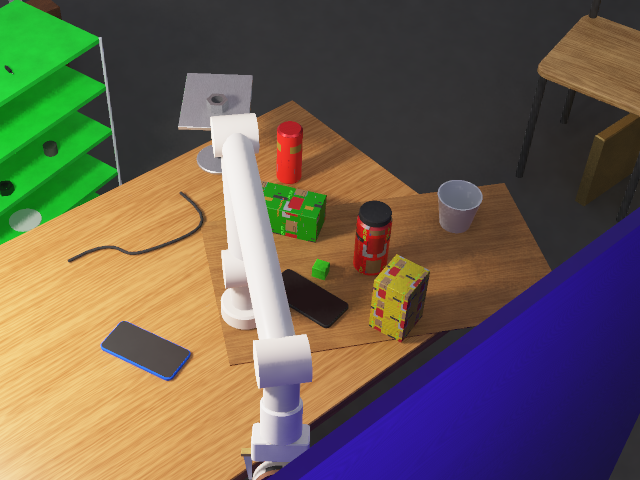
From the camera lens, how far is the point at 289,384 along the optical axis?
137.7 cm

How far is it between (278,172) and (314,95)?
173.3 cm

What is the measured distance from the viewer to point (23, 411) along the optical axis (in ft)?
5.45

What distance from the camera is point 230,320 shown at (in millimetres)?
1790

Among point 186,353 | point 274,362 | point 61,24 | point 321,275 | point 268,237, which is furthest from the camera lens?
point 61,24

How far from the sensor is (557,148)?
3595 millimetres

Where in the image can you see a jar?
(372,237)

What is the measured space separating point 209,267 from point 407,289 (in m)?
0.41

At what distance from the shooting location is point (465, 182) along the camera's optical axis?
1997 millimetres

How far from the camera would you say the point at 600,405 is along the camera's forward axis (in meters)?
1.63

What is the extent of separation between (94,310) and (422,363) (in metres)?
1.29

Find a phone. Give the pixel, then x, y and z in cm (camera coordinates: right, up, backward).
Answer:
(145, 350), at (-31.1, -19.7, -175.1)

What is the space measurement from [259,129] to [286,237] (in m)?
0.35

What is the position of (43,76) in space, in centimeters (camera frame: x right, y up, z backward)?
(-69.7, 41.2, -248.0)

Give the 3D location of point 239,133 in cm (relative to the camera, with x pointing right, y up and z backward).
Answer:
(-13.4, 17.7, -163.4)

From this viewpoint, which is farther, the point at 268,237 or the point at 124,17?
the point at 124,17

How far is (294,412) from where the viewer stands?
1.40 metres

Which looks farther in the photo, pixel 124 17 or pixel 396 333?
pixel 124 17

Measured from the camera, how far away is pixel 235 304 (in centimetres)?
178.4
